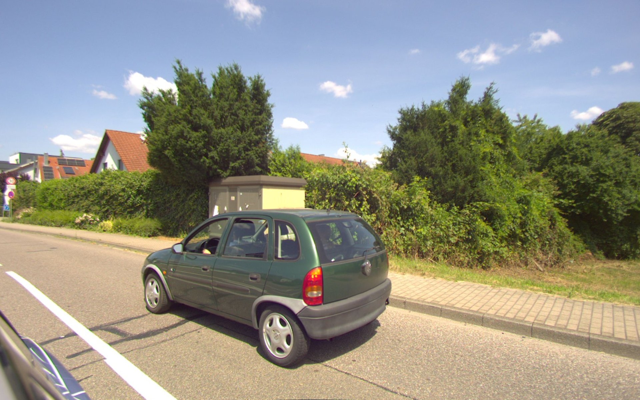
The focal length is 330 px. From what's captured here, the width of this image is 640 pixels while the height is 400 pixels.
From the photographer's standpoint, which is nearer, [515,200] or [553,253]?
[515,200]

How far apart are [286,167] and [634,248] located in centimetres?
2097

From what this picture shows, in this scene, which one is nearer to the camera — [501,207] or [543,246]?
[501,207]

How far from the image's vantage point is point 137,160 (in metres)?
28.8

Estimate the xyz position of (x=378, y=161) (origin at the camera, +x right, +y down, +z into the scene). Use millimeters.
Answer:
(4056, -2329, 21236)

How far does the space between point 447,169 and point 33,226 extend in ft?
85.6

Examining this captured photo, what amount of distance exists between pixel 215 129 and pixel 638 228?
23748mm

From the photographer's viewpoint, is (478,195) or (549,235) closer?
(478,195)

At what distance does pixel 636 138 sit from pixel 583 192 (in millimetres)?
15179

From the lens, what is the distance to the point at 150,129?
13.0 m

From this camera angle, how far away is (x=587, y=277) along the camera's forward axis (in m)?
12.8

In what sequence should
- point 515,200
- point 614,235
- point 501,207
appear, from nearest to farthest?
1. point 501,207
2. point 515,200
3. point 614,235

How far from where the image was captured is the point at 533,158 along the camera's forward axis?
21.1 metres

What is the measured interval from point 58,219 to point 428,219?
21608mm

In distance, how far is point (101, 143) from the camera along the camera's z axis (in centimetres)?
3133

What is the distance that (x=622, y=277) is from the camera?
14.3 metres

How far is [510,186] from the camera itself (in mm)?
13607

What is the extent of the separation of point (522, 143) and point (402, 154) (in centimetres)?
652

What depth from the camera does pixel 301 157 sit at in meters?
13.8

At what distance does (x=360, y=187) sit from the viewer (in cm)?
808

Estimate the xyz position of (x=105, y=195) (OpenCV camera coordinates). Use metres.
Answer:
(-11.18, -0.17, 17.73)

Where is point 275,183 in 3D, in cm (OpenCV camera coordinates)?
(-130, -51, 1100)

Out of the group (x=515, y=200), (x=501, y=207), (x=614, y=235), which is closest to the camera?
(x=501, y=207)
